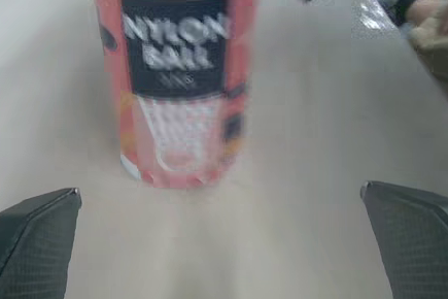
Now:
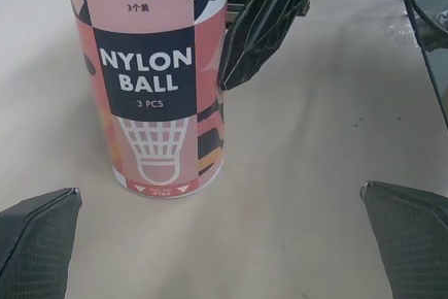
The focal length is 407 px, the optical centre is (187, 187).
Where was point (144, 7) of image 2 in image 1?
moved
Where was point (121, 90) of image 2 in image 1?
moved
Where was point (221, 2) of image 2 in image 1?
moved
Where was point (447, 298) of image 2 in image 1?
on the gripper
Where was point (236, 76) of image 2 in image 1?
moved
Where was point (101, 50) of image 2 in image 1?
moved
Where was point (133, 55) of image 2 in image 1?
moved
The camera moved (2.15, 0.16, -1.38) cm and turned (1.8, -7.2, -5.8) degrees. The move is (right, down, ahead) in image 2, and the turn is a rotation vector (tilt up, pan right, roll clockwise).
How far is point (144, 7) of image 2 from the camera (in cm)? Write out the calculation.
In image 1: it moved, so can't triangulate
Depth by eye ≈ 14.0 cm
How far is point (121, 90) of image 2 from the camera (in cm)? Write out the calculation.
In image 1: it moved, so can't triangulate
Depth by eye ≈ 16.5 cm
